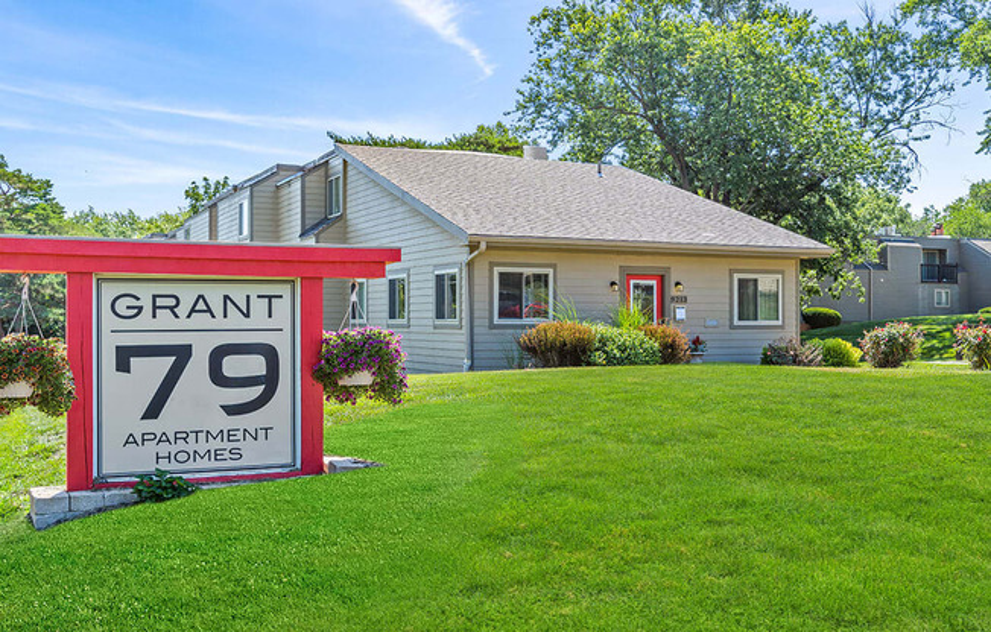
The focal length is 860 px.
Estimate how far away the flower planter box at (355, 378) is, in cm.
670.3
